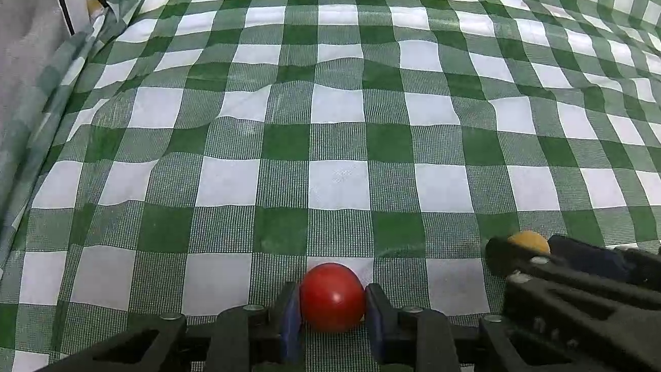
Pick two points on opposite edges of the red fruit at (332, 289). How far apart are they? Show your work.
Actual size: about 2.9 cm
Endpoints: (332, 262), (332, 333)
Size in the image = 333 - 262 = 71 px
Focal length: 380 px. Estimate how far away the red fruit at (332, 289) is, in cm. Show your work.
Distance from the camera = focal length * actual size / size in the image = 380 * 2.9 / 71 = 15.5 cm
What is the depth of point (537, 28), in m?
0.30
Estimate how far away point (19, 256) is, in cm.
16.2
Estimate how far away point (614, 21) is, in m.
0.34
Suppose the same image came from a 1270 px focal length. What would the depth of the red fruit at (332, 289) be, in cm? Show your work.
Distance from the camera = focal length * actual size / size in the image = 1270 * 2.9 / 71 = 51.9 cm
